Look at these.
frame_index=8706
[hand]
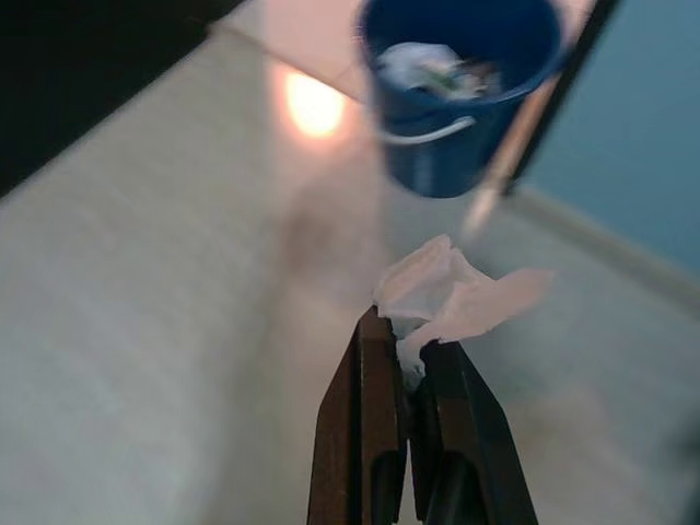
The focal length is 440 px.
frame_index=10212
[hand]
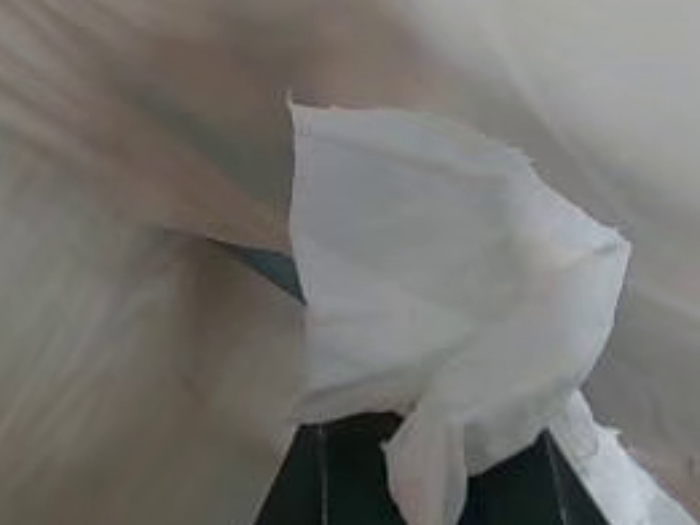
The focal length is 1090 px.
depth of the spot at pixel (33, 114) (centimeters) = 32.2
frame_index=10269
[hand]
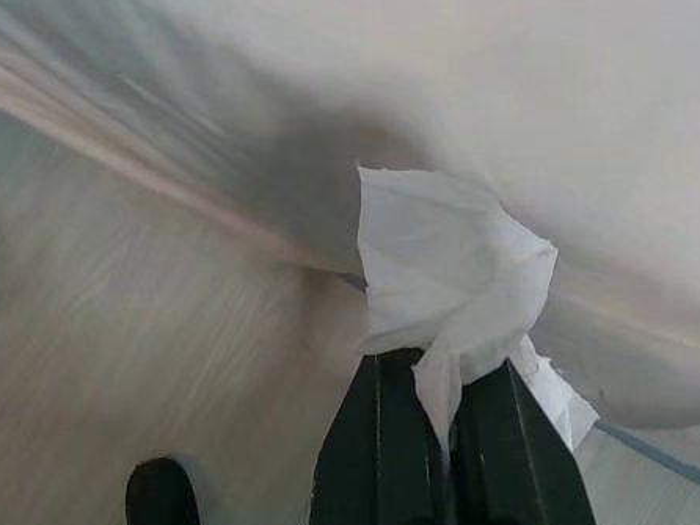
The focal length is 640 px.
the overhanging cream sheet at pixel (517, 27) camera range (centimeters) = 20.4
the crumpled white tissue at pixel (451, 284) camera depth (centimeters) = 8.9
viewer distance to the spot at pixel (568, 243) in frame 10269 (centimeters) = 20.2
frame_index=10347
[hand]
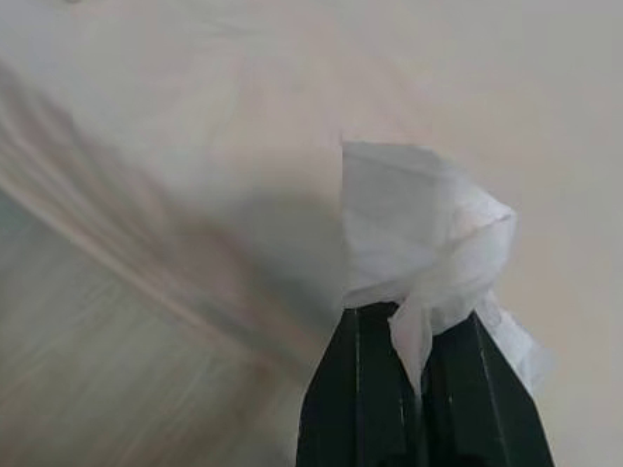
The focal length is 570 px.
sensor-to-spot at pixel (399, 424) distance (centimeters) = 6.9
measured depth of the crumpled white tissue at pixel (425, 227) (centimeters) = 8.4
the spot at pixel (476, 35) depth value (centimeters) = 28.2
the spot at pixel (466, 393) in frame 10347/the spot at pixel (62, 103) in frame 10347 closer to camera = spot at pixel (466, 393) in frame 10347
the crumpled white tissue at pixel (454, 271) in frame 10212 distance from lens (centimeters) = 8.7
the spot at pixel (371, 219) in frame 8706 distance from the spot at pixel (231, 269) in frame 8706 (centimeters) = 27.7
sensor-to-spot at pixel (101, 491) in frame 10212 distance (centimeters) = 65.5
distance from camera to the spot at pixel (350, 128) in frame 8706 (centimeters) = 89.6
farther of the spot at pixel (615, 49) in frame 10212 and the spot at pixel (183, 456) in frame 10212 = spot at pixel (183, 456) in frame 10212
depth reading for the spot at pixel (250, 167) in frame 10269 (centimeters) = 25.3
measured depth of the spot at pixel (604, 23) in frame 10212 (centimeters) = 20.2
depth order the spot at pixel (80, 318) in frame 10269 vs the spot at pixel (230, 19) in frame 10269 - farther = spot at pixel (80, 318) in frame 10269
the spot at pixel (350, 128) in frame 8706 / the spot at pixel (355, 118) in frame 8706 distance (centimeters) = 2.6
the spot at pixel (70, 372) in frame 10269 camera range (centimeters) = 68.3
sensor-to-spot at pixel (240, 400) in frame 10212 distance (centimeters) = 66.1
